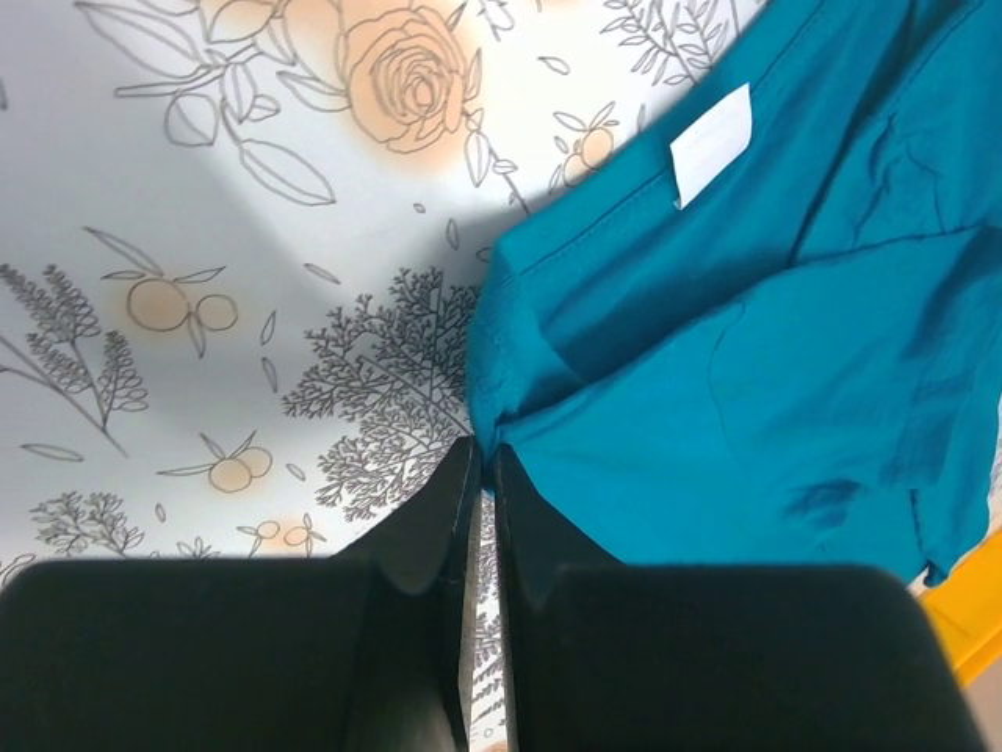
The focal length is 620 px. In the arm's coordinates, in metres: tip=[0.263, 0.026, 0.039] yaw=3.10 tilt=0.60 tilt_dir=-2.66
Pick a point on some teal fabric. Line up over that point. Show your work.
Teal fabric: pixel (753, 375)
Spot straight below the gripper: (433, 400)
Gap right in the picture ≈ 0.125 m
Gap up in the picture ≈ -0.027 m, after correcting for the viewing angle (in raw pixels, the point is above the landing spot)
Picture right, in the arm's axes = (cos(yaw), sin(yaw)) = (cos(3.10), sin(3.10)) = (-0.999, 0.042)
Picture up, in the arm's axes = (-sin(yaw), cos(yaw)) = (-0.042, -0.999)
Move = gap right × picture right + gap up × picture up = 0.125 × (-0.999, 0.042) + (-0.027) × (-0.042, -0.999) = (-0.124, 0.032) m
Goal = tip + move = (0.263, 0.026) + (-0.124, 0.032) = (0.139, 0.058) m
Length of the move = √((-0.124)² + 0.032²) = 0.128 m
Lined up before moving (within 0.02 m)? 0.128 ≥ 0.02, so no
